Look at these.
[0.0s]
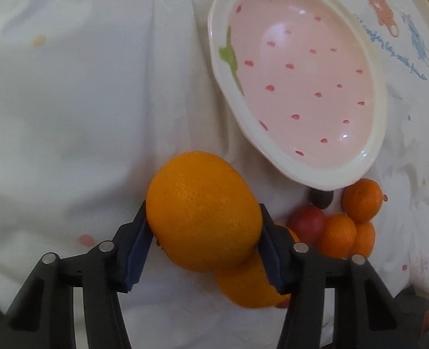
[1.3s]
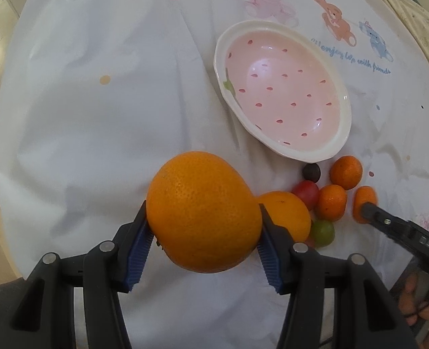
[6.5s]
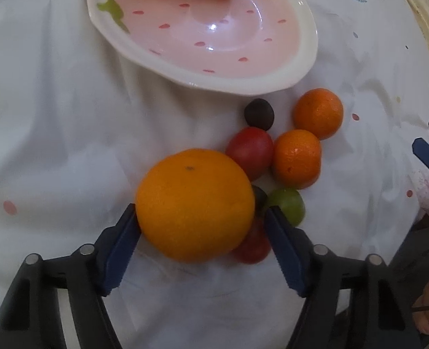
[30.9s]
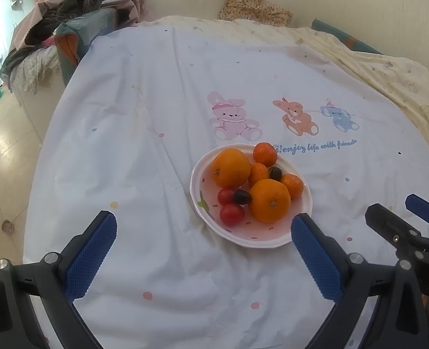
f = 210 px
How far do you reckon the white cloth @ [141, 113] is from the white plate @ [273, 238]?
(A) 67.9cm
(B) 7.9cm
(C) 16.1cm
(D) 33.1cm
(D) 33.1cm
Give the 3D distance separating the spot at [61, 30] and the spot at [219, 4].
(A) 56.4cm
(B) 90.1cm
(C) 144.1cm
(C) 144.1cm
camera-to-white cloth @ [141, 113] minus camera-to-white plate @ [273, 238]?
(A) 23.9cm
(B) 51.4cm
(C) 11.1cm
(C) 11.1cm
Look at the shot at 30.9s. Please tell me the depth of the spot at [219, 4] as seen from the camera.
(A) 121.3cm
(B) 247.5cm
(A) 121.3cm
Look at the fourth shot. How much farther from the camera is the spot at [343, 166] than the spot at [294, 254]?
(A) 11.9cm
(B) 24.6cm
(A) 11.9cm
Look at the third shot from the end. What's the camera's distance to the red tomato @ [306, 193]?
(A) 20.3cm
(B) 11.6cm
(A) 20.3cm
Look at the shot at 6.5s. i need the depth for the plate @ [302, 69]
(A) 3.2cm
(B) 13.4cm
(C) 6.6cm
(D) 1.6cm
(B) 13.4cm
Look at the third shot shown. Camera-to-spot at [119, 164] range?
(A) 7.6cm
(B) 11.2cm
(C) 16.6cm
(B) 11.2cm
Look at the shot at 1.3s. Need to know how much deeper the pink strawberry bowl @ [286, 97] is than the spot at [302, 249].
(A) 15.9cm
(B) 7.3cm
(A) 15.9cm
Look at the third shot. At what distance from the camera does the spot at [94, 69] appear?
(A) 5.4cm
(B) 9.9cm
(B) 9.9cm
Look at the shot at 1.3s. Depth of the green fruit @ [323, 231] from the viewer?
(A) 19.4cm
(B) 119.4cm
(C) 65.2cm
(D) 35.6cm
(A) 19.4cm
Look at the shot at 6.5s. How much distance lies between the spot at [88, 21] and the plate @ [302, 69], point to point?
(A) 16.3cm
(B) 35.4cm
(A) 16.3cm
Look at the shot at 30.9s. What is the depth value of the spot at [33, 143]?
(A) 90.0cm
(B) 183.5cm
(A) 90.0cm
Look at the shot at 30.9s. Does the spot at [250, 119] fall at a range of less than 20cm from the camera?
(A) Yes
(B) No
(B) No
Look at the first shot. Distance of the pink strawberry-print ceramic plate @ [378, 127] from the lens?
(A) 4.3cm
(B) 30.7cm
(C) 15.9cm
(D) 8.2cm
(C) 15.9cm
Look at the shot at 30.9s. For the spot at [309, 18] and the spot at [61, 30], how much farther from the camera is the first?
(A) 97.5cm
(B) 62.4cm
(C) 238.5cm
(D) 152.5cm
(A) 97.5cm
